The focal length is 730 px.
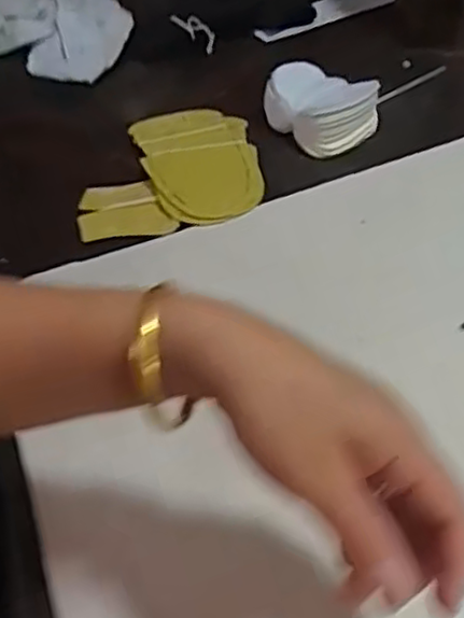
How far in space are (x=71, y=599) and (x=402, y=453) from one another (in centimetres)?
21.1

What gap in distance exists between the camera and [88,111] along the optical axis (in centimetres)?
76.7

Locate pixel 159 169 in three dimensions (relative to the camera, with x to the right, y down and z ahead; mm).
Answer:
(-65, -127, 663)

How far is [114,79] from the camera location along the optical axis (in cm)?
82.1

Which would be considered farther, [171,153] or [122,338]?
[171,153]

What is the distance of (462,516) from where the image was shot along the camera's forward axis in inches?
11.08

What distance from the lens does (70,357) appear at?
324mm

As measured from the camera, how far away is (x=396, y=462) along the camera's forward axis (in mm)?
279

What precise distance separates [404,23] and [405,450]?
0.716 m

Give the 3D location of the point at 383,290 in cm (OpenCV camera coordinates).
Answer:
(11.5, -1.4, 54.1)

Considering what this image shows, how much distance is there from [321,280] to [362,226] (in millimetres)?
67

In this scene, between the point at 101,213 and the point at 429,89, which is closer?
the point at 101,213

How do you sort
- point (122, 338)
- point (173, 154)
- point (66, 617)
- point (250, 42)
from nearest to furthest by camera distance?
point (122, 338), point (66, 617), point (173, 154), point (250, 42)

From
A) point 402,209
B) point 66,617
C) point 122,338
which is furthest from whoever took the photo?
point 402,209

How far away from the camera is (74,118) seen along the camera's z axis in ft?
2.510

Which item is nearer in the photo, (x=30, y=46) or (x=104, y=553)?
(x=104, y=553)

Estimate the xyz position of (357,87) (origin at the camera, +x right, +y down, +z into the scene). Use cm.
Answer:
(12.0, -21.0, 67.8)

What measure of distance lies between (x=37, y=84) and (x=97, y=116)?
130mm

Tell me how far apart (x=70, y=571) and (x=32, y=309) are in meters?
0.168

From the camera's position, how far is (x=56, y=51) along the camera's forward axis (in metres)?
0.860

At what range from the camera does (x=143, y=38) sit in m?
0.858

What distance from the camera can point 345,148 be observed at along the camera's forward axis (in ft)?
2.215

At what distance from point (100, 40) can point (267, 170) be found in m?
0.329
